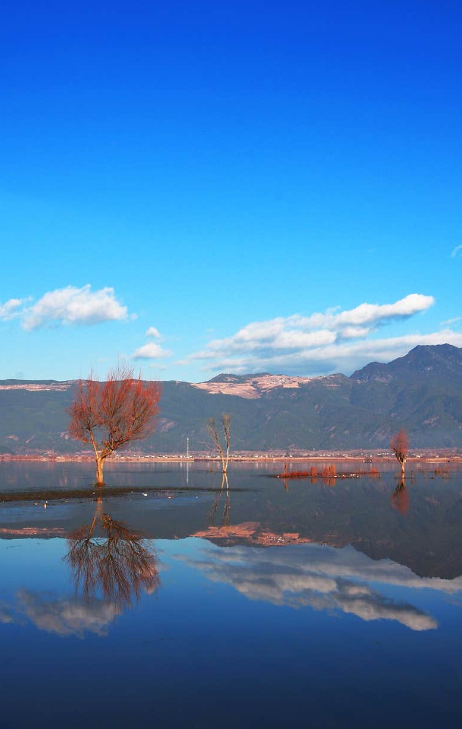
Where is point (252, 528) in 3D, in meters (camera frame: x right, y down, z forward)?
(1.06, 8.26, 30.19)

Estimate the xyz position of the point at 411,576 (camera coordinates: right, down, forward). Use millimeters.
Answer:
(5497, 6513, 18275)

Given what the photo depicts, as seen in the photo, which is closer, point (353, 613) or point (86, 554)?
point (353, 613)

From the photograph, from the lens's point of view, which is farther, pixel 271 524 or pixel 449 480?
pixel 449 480

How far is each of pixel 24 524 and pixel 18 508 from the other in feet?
28.2

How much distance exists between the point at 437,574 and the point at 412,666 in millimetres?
9102

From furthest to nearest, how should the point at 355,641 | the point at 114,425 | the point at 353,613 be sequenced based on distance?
the point at 114,425, the point at 353,613, the point at 355,641

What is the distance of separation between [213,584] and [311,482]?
5459 cm

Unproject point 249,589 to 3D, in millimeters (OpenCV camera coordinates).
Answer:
(495, 6189, 16419)

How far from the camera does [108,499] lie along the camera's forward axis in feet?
155

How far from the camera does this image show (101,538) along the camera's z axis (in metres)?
25.4

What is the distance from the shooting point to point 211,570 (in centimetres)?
1919

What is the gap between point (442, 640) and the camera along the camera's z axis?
11841mm

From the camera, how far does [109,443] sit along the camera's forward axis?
2552 inches

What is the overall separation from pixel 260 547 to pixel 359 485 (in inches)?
1700

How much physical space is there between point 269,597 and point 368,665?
5425 millimetres

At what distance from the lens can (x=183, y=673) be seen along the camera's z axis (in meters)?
9.97

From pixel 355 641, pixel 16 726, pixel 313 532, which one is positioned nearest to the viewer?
pixel 16 726

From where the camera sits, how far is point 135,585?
16.7 metres

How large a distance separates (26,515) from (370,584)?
23.6 meters

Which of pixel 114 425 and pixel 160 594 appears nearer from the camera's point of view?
pixel 160 594

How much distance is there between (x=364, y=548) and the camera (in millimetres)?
23698

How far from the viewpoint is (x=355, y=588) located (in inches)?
651
